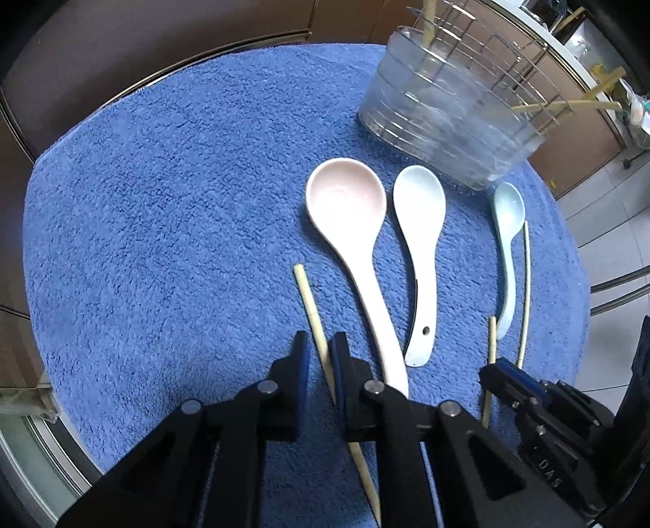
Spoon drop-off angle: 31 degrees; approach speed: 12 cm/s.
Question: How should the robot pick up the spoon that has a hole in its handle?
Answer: Grip it gently by the handle.

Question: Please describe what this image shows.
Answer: Three pale spoons and several thin sticks lie on a fuzzy blue surface beside a clear container in a wire rack, with black robotic grippers visible at the lower edge.

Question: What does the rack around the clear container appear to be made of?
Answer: Metal wire.

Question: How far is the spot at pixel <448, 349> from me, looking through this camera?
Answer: Measured from the camera, the spot at pixel <448, 349> is 14.0 cm away.

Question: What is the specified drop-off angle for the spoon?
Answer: The specified drop-off angle for the spoon is 31 degrees.

